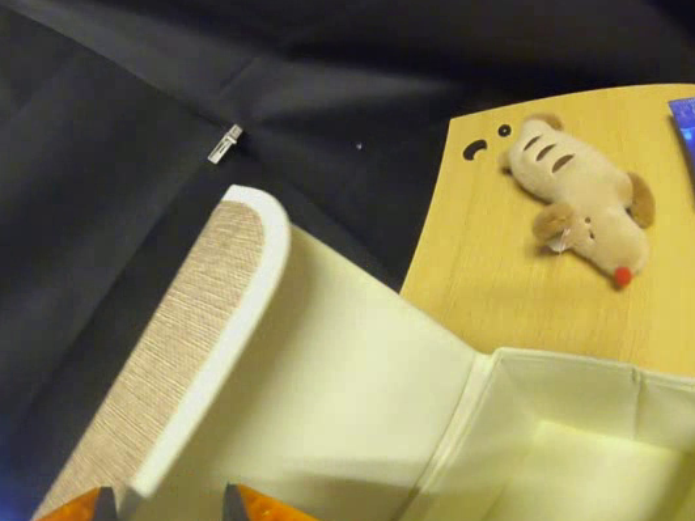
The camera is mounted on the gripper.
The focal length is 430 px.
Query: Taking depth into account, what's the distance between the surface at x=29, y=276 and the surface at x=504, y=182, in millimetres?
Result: ~815 mm
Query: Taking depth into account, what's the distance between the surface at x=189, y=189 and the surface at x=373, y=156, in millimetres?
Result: ~427 mm
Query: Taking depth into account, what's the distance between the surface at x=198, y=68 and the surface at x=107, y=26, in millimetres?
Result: ~244 mm
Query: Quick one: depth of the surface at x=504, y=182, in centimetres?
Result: ~59.6 cm
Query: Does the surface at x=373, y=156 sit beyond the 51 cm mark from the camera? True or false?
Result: True
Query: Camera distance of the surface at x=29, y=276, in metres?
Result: ~0.615 m
